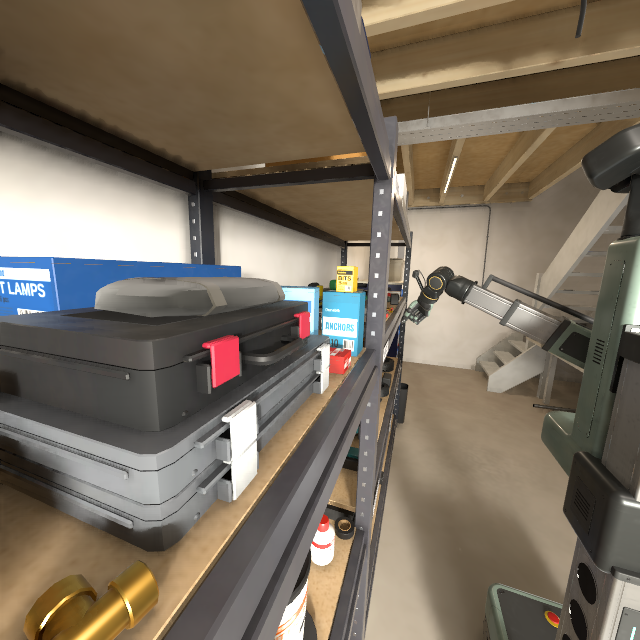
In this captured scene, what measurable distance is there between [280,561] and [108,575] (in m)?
0.12

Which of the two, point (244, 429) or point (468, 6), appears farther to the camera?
point (468, 6)

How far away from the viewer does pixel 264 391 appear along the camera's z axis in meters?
0.29

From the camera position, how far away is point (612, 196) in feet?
7.18

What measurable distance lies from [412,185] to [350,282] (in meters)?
3.40

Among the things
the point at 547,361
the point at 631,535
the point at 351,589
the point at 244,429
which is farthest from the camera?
the point at 547,361

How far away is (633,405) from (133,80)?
1012mm

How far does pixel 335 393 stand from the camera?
0.46 metres

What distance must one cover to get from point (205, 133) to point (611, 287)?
91.5 cm

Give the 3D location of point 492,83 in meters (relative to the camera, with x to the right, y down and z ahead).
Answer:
(1.126, -1.544, 1.811)

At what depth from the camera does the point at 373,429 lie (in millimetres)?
770

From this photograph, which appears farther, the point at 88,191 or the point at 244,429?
the point at 88,191

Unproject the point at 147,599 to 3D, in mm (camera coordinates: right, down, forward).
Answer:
(-94, 153, 152)

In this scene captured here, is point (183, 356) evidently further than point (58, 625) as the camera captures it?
Yes

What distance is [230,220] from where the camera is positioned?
3.533ft

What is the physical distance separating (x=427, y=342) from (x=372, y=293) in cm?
412.9

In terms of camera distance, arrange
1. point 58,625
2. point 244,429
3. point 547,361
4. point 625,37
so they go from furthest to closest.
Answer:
point 547,361 > point 625,37 > point 244,429 > point 58,625

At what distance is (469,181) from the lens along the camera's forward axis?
374.8cm

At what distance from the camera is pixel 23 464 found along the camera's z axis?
23.1 centimetres

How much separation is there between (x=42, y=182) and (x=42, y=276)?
0.33m

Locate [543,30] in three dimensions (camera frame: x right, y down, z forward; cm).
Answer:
(108.3, -140.3, 134.4)

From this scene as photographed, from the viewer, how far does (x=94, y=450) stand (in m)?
0.19

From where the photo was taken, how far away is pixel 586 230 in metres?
2.50
